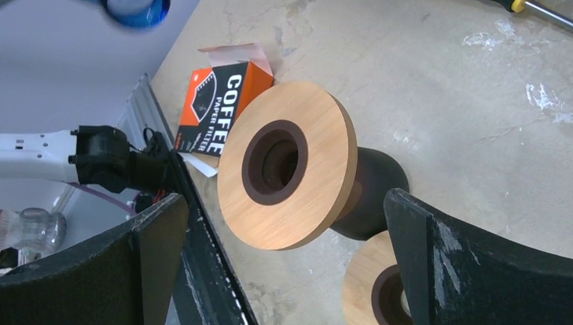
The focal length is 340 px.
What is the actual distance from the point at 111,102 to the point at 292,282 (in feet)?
2.042

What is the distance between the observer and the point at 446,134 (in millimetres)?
311

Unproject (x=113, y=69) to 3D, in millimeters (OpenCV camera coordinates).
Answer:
(-369, -198, 725)

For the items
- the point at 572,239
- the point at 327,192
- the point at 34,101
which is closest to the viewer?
the point at 327,192

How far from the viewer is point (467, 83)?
309 mm

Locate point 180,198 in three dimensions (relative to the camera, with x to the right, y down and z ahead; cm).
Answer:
(-4.4, 1.5, 14.0)

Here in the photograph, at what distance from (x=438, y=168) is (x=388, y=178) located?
0.048m

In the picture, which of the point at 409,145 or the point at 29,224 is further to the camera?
the point at 29,224

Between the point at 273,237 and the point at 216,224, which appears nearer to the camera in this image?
the point at 273,237

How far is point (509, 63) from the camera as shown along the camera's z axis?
0.291 metres

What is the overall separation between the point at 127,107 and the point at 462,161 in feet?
2.370

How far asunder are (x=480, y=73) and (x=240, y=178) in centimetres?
23.1

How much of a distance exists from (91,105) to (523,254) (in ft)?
2.773

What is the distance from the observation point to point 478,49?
31.1cm

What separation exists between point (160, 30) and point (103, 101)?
0.208 metres

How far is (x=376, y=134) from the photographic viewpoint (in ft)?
1.167

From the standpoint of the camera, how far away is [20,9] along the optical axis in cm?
58.8

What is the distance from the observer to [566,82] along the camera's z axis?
0.261 meters

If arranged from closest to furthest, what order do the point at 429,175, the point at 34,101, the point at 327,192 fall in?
the point at 327,192, the point at 429,175, the point at 34,101

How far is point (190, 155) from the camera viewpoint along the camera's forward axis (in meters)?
0.489

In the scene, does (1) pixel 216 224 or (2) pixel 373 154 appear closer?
(2) pixel 373 154

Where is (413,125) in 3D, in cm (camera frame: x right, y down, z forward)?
(12.3, -3.6, 33.3)

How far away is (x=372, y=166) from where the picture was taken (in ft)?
0.972
